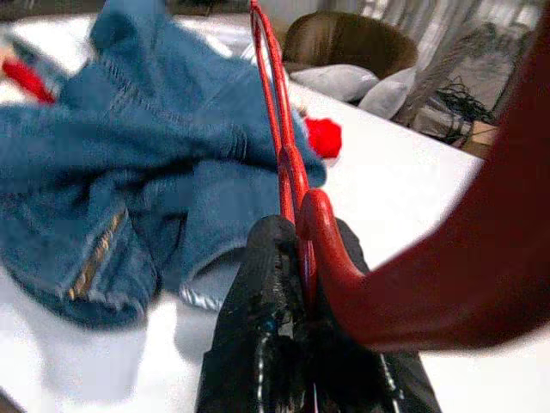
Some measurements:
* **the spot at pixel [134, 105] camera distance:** 29.5 cm
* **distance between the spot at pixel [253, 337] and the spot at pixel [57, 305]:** 22.7 cm
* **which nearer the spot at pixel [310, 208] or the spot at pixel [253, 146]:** The spot at pixel [310, 208]
